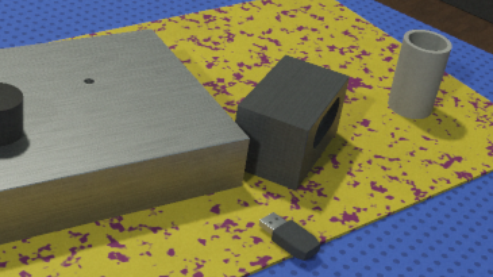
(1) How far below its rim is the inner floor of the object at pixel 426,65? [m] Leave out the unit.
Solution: 0.052
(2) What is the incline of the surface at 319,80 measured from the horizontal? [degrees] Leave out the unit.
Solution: 0
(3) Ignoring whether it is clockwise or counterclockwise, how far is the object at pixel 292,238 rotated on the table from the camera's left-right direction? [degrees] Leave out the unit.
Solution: 44
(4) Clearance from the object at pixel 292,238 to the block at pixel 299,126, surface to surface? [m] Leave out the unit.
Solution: 0.034
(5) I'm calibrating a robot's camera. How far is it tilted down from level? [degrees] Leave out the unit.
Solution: 34
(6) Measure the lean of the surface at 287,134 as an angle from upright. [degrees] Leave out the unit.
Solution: 0
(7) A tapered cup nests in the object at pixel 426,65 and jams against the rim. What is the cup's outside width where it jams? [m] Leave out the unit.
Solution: 0.028
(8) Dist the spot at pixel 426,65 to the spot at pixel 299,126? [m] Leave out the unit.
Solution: 0.133
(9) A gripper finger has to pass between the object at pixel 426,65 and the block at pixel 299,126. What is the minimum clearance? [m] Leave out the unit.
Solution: 0.057
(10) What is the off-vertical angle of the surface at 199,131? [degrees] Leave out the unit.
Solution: 90
